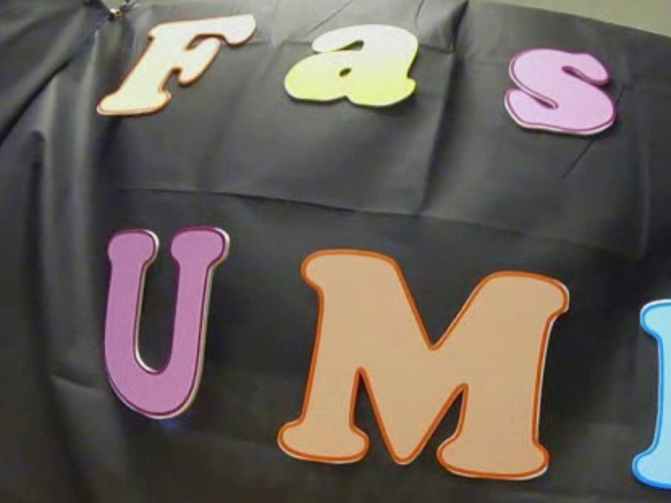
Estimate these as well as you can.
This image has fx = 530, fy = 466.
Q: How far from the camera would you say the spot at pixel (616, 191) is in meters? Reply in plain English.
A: It's roughly 0.657 m from the lens.
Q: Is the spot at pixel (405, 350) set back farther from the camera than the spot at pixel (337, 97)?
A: Nope
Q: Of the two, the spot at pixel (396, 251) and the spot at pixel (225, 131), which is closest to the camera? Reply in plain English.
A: The spot at pixel (396, 251) is closer to the camera.
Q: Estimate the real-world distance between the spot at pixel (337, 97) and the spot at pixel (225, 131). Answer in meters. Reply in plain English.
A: approx 0.190 m
